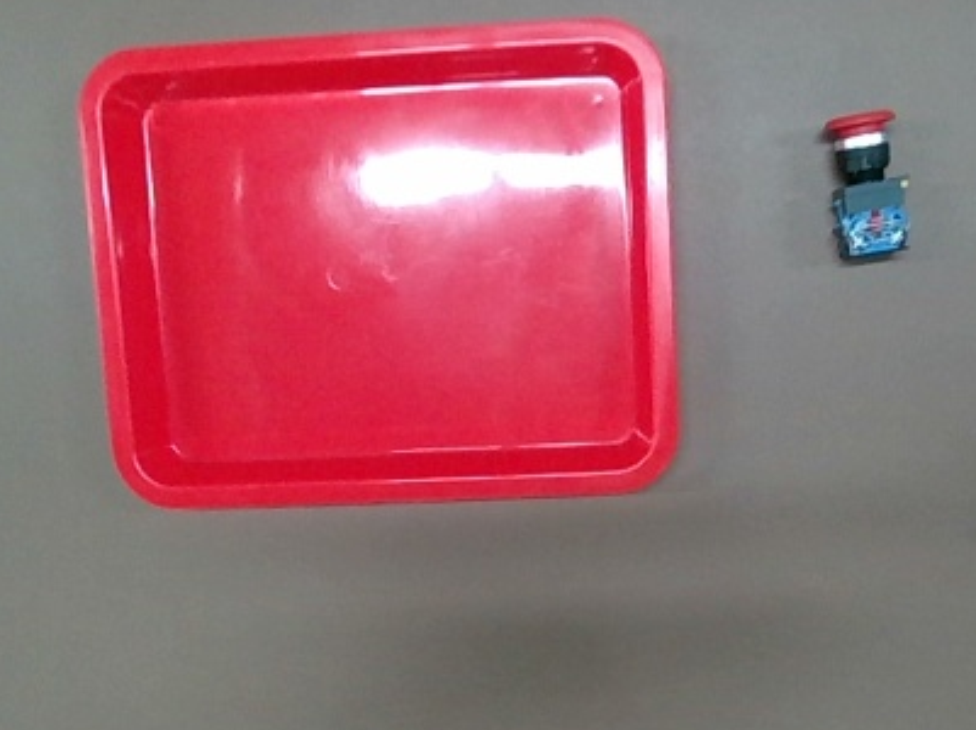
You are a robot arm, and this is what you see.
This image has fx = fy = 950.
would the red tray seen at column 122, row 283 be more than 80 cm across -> No.
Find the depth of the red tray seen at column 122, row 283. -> Its depth is about 54.3 cm.
